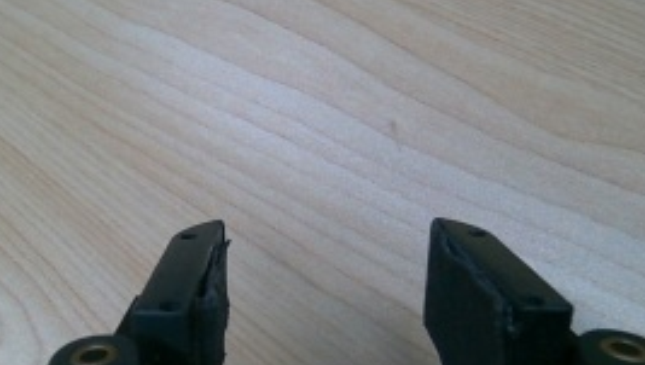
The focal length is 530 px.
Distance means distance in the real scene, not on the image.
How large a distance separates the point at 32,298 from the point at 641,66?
0.580 feet

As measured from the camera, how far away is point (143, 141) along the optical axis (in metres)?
0.151

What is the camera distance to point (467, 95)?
15.2 centimetres

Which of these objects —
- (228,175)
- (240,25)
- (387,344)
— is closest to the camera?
(387,344)

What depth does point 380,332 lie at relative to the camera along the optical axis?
0.408 ft

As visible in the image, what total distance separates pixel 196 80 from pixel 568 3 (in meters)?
0.113

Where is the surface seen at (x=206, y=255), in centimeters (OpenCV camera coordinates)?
(-1.9, 1.2, 8.4)

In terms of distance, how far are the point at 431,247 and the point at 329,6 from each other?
3.93 inches

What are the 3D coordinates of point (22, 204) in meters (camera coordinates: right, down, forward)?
(-0.086, 0.006, 0.144)

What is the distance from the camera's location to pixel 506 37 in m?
0.160

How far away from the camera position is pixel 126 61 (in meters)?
0.164

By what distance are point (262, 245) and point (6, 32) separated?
11.9 cm

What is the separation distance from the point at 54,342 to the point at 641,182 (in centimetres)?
15.4

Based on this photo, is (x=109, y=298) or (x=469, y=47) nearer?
(x=109, y=298)

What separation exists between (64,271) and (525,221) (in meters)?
0.121

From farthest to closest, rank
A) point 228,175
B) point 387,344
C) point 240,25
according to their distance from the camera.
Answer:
point 240,25, point 228,175, point 387,344

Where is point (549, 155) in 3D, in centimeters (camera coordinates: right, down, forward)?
(5.9, -0.7, 14.3)

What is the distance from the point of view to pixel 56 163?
0.149 metres

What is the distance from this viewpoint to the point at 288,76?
0.158 metres

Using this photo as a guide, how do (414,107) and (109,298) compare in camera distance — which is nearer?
(109,298)

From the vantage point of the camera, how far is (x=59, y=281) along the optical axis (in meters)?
0.133

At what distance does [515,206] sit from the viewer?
137mm

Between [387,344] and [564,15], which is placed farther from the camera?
[564,15]
